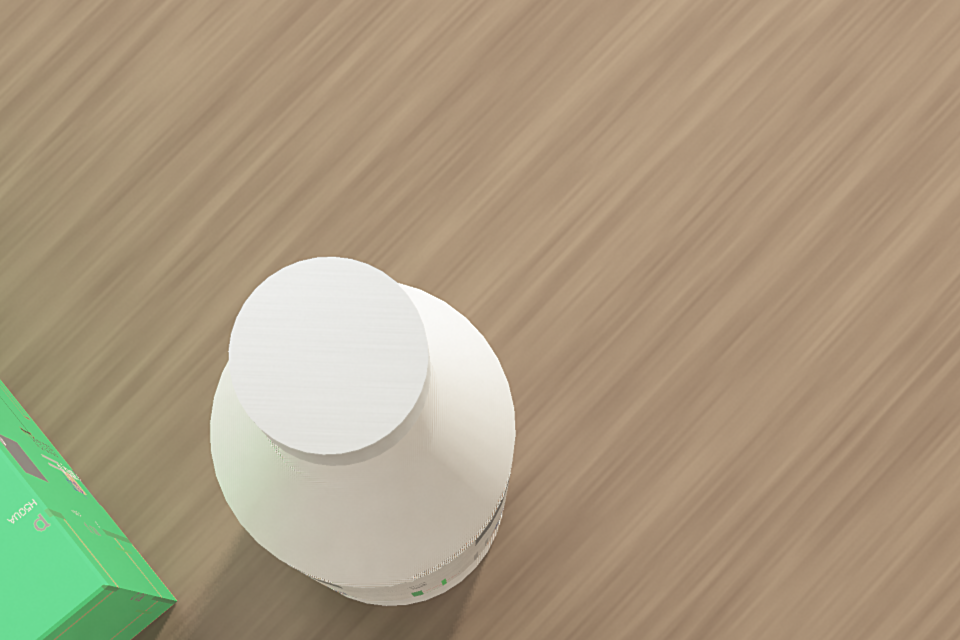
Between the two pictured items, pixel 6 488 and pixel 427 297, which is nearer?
pixel 427 297

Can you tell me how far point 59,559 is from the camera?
1.379 feet

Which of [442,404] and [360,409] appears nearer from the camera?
[360,409]

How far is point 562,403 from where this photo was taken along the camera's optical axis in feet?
1.73

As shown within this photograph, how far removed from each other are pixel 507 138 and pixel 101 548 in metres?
0.16

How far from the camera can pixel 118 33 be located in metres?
0.55

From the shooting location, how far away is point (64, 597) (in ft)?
1.38

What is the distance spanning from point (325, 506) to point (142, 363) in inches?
7.43

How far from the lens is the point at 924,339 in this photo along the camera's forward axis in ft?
1.74

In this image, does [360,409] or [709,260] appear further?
[709,260]

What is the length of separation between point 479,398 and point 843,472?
0.606ft

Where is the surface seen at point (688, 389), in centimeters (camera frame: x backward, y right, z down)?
(-52.9, 5.6, 1.9)

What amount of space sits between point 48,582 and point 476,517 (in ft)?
0.33

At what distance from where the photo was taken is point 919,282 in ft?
1.75

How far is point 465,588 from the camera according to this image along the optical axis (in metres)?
0.52

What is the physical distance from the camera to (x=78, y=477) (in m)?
0.52

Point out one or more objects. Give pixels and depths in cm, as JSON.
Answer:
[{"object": "bottle", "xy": [363, 432], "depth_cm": 29.4}]

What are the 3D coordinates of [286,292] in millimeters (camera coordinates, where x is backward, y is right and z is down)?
(-298, -29, -4)
